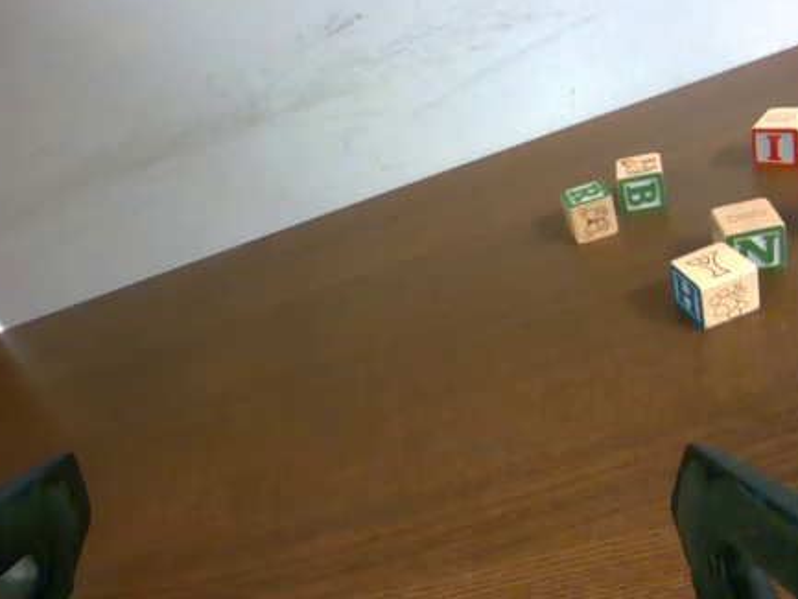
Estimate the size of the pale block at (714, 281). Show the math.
Real size ≈ 4.0 cm
Opposite edges: (702, 250), (730, 320)
Apparent size = √((730 - 702)² + (320 - 250)²) = 75 px
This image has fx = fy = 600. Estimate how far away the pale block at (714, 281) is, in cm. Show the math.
Depth = focal length × real size / apparent size = 600 × 4.0 / 75 = 32.0 cm
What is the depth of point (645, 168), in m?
0.417
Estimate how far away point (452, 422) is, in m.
0.332
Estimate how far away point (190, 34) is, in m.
0.545
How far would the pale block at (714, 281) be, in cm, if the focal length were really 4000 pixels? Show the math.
Depth = focal length × real size / apparent size = 4000 × 4.0 / 75 = 213.3 cm
